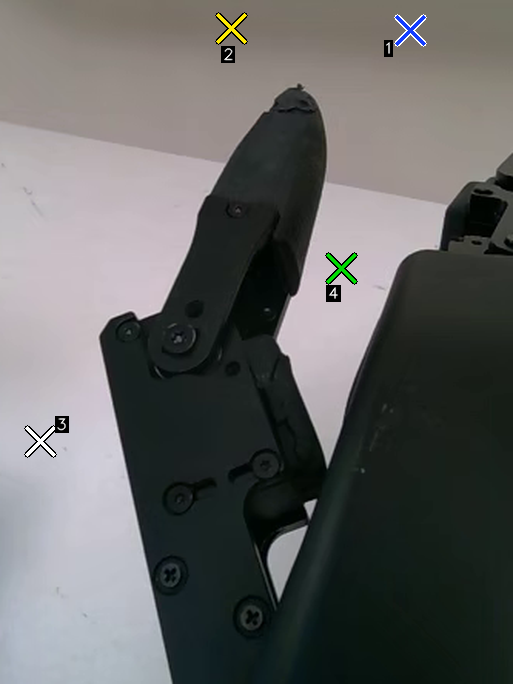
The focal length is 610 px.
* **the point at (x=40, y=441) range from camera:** 29.8 centimetres
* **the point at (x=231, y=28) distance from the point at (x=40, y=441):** 56.3 centimetres
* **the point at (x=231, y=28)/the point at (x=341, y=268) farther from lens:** the point at (x=231, y=28)
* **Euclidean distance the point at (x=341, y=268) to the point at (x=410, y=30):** 31.0 centimetres
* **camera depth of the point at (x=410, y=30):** 60.3 centimetres
